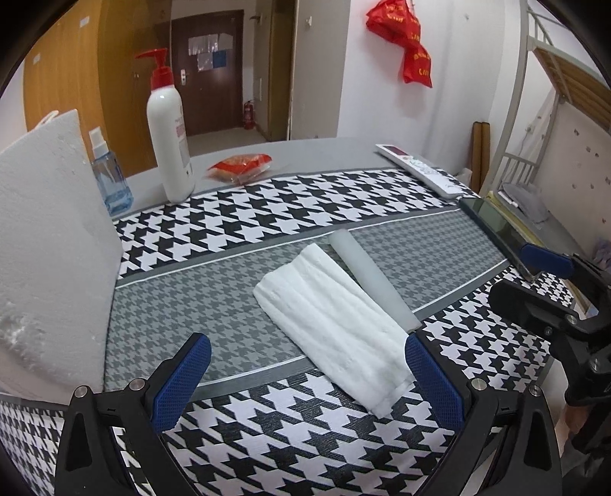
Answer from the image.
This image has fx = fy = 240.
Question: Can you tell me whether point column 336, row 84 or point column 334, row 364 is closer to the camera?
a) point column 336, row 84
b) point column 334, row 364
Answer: b

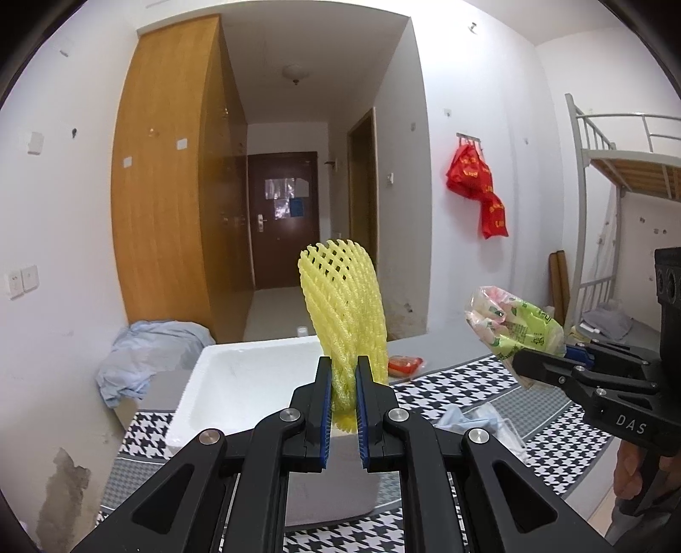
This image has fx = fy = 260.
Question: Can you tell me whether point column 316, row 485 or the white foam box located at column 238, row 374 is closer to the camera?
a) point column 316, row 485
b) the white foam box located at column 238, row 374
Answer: a

